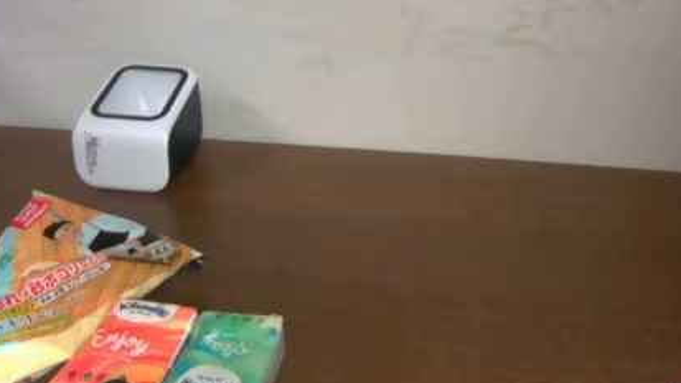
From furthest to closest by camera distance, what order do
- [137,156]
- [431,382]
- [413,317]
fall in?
1. [137,156]
2. [413,317]
3. [431,382]

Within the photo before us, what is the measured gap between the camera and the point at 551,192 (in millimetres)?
551

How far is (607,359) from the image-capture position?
33.4 cm

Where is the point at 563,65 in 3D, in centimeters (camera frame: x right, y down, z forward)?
(24.4, -13.8, 56.8)

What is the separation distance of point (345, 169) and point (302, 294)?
0.727 ft

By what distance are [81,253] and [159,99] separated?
0.22 metres

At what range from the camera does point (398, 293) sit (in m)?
0.40

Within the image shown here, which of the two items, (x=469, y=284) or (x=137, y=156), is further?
(x=137, y=156)

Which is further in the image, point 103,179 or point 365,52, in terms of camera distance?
point 365,52

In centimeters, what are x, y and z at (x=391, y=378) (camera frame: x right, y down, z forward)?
(3.2, 11.5, 32.2)

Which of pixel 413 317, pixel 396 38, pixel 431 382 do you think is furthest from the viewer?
pixel 396 38

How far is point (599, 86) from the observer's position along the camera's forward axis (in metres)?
0.57

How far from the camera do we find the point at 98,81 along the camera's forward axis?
643 millimetres

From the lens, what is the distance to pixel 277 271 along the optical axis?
1.383ft

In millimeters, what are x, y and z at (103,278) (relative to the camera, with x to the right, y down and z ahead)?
(-147, 55, 349)

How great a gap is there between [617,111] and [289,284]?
1.399ft

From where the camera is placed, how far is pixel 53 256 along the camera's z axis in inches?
14.53

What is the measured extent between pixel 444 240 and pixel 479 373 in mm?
157

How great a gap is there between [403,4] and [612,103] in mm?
259

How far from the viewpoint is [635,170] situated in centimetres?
60.4

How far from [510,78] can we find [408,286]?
0.982ft

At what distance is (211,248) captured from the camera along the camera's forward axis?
45.0 centimetres

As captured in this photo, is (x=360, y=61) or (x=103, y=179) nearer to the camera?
(x=103, y=179)
